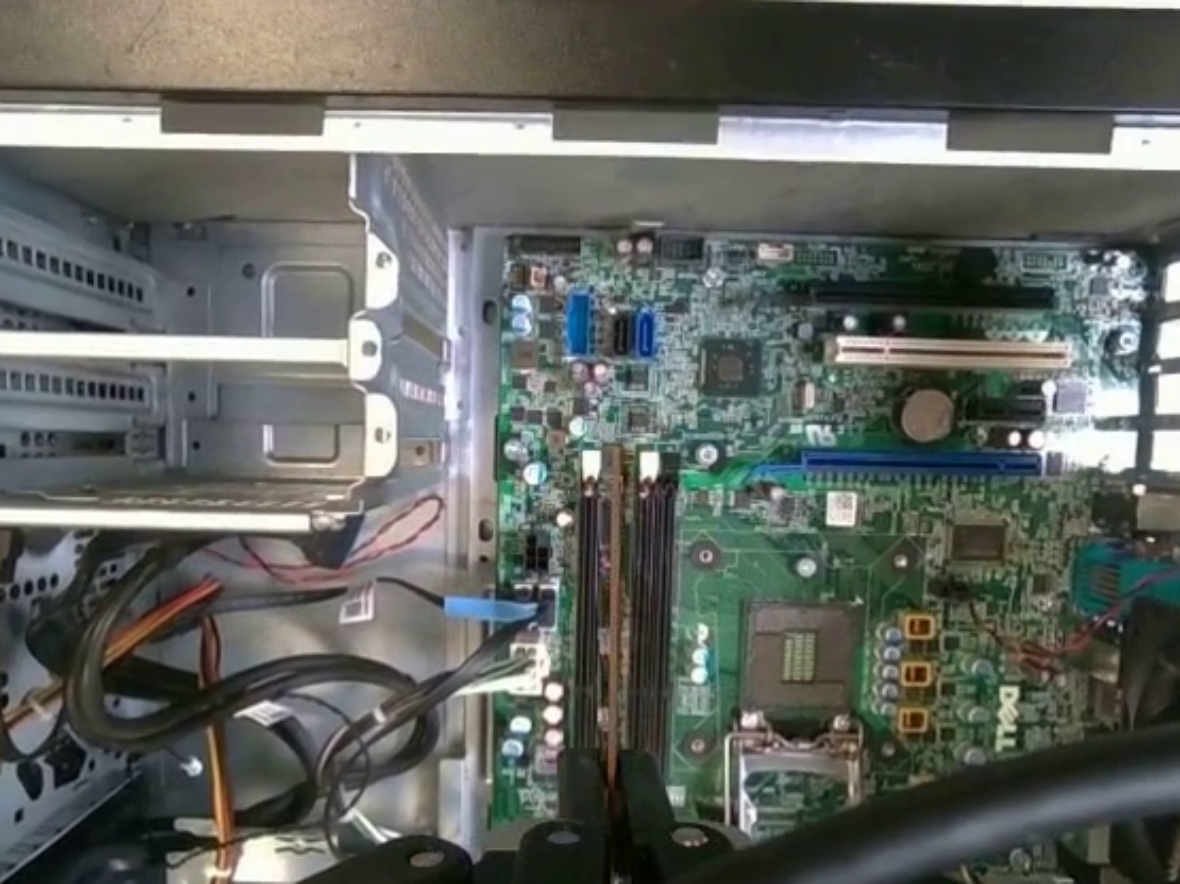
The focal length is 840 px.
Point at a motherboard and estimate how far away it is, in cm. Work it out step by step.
Pixel: (804, 479)
Opposite edges: (499, 528), (1119, 549)
Span in pixels = √((1119 − 499)² + (549 − 528)²) = 620 px
Physical span ≈ 23.4 cm
Depth = focal length × physical span ÷ span in pixels = 840 × 23.4 ÷ 620 = 31.7 cm
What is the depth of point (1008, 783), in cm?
7.6
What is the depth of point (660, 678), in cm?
32.2
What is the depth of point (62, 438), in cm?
26.2
